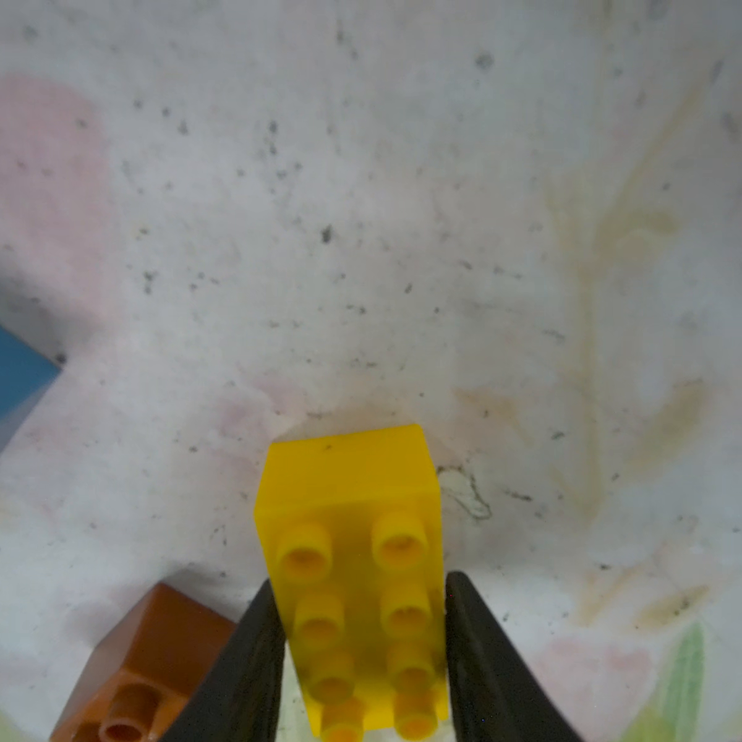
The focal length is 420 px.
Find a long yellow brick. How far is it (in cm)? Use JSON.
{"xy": [352, 482], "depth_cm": 7.4}
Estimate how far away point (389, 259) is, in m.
0.073
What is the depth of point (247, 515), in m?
0.094
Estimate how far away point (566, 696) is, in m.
0.128
